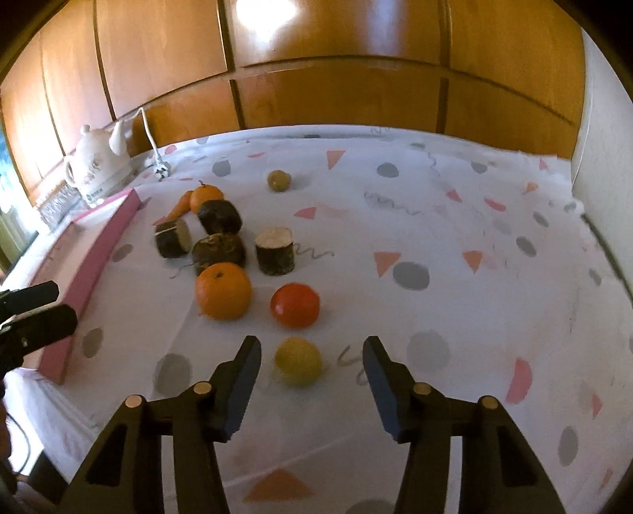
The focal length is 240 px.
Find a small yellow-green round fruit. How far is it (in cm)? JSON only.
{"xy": [297, 358], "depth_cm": 12.2}
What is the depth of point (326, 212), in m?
0.24
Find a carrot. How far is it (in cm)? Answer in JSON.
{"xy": [181, 209], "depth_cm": 26.0}
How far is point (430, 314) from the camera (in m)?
0.15
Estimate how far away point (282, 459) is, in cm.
9.9
